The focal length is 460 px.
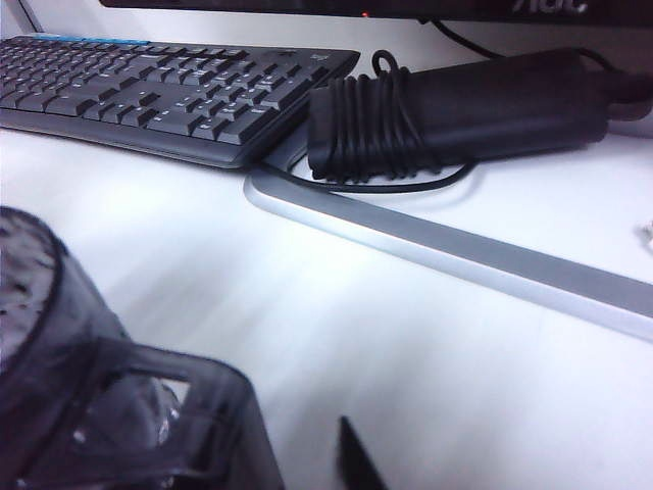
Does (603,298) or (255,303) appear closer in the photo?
(603,298)

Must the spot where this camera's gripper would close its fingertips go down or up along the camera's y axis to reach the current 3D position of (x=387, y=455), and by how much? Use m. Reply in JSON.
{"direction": "down", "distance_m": 0.031}

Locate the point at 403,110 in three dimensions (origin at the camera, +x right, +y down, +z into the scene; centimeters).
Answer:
(3.7, -6.9, 24.1)

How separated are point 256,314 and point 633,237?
6.51 inches

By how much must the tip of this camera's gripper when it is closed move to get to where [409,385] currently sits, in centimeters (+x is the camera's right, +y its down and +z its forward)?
(3.6, 1.3, 7.0)

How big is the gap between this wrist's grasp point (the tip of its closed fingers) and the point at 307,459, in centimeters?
6.5

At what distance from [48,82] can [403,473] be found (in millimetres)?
408

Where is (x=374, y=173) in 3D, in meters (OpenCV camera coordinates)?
(0.022, -0.037, 0.243)

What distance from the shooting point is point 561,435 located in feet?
0.478

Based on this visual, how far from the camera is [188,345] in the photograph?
7.59 inches

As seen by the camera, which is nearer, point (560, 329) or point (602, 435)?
point (602, 435)

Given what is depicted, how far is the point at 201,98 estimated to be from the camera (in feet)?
1.006

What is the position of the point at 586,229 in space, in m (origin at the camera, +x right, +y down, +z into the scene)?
(0.113, -0.006, 0.208)

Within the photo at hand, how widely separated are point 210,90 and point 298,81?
2.37 inches

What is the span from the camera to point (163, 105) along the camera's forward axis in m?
0.310

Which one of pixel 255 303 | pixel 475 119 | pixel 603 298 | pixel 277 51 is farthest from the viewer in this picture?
pixel 277 51

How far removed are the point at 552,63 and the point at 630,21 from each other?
0.330ft

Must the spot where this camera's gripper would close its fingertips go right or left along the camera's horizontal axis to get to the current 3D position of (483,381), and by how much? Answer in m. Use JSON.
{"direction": "right", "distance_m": 0.062}

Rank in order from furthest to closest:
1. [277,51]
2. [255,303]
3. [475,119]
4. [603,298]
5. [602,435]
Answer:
[277,51] → [475,119] → [255,303] → [603,298] → [602,435]

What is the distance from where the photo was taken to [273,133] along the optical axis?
0.263m

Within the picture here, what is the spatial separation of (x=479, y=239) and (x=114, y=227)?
19.6 centimetres

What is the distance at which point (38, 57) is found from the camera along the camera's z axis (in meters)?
0.444

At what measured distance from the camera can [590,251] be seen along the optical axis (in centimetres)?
19.7

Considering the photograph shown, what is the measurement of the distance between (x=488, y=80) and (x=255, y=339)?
7.16 inches

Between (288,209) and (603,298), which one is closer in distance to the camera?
(603,298)

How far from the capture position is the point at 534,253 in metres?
0.193

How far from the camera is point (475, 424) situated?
0.499ft
